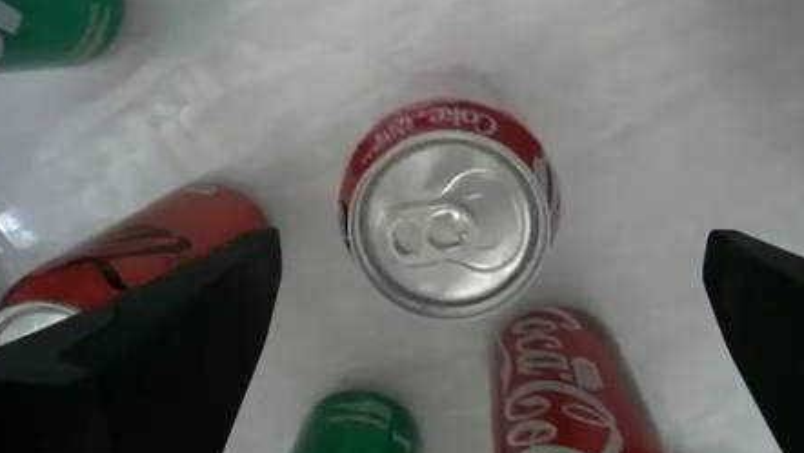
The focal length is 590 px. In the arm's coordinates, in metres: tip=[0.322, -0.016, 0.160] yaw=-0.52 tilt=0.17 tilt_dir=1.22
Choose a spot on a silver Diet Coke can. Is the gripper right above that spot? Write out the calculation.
Silver Diet Coke can: at (446, 186)
Spot straight below the gripper: (462, 193)
Gap right in the picture: about -0.005 m
Gap up in the picture: about 0.002 m
Picture right, in the arm's axes = (cos(yaw), sin(yaw)) = (cos(-0.52), sin(-0.52)) = (0.868, -0.497)
Picture up, in the arm's axes = (-sin(yaw), cos(yaw)) = (0.497, 0.868)
Move = gap right * picture right + gap up * picture up = -0.005 * (0.868, -0.497) + 0.002 * (0.497, 0.868) = (-0.003, 0.004) m
Goal = tip + move = (0.322, -0.016) + (-0.003, 0.004) = (0.319, -0.012) m
Length of the move = sqrt((-0.003)^2 + 0.004^2) = 0.005 m
Lined up (within 0.02 m)? 0.005 < 0.02, so yes
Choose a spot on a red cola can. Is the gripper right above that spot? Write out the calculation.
Red cola can: at (168, 237)
Spot straight below the gripper: (462, 193)
Gap right in the picture: about -0.105 m
Gap up in the picture: about -0.029 m
Picture right, in the arm's axes = (cos(yaw), sin(yaw)) = (cos(-0.52), sin(-0.52)) = (0.868, -0.497)
Picture up, in the arm's axes = (-sin(yaw), cos(yaw)) = (0.497, 0.868)
Move = gap right * picture right + gap up * picture up = -0.105 * (0.868, -0.497) + (-0.029) * (0.497, 0.868) = (-0.106, 0.027) m
Goal = tip + move = (0.322, -0.016) + (-0.106, 0.027) = (0.216, 0.011) m
Length of the move = sqrt((-0.106)^2 + 0.027^2) = 0.109 m
Lined up (within 0.02 m)? 0.109 >= 0.02, so no
